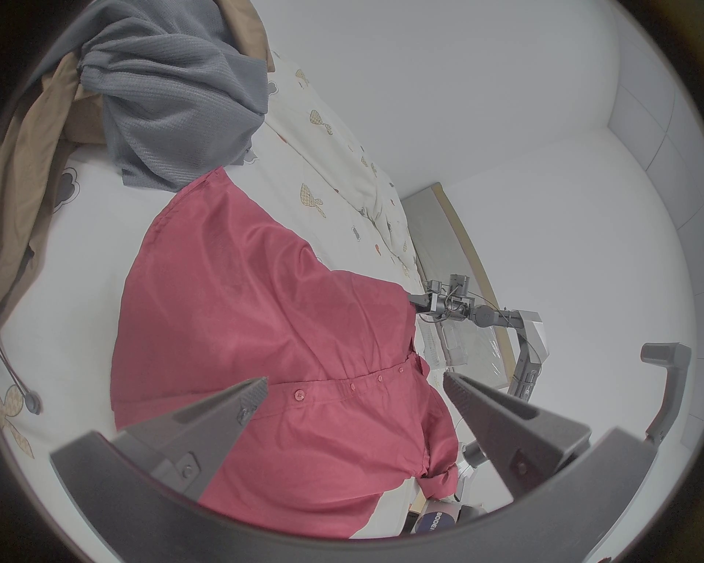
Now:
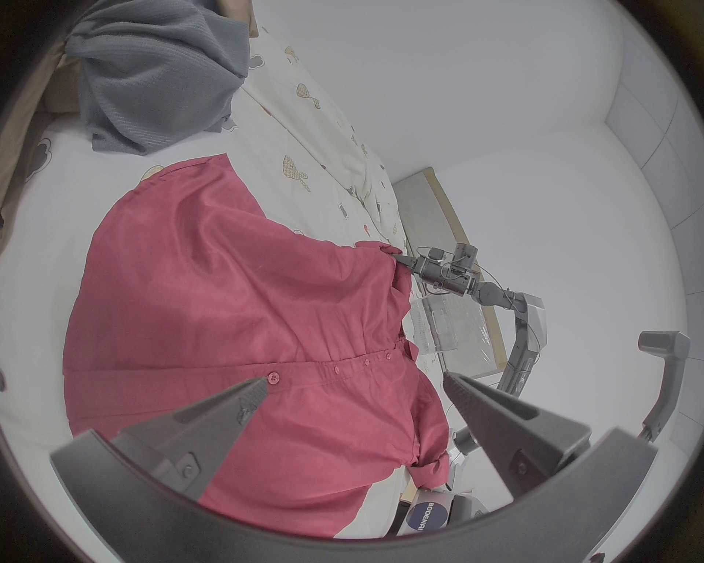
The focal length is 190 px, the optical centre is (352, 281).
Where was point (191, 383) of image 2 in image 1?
hidden
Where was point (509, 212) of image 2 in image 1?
[517, 225]
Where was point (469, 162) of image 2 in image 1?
[476, 175]
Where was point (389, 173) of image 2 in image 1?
[399, 191]
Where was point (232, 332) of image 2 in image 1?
[265, 355]
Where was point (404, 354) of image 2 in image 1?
[416, 369]
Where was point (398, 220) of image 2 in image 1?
[408, 237]
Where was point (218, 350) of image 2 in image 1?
[254, 372]
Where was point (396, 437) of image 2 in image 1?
[407, 449]
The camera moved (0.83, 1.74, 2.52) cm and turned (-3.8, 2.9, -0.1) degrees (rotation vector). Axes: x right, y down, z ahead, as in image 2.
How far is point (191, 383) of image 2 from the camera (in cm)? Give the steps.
Match in image 1: hidden, so can't triangulate
Depth by eye ≈ 9.5 cm
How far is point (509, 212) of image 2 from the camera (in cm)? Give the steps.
Match in image 1: (517, 225)
Lens distortion: too large to triangulate
Depth by eye ≈ 109.5 cm
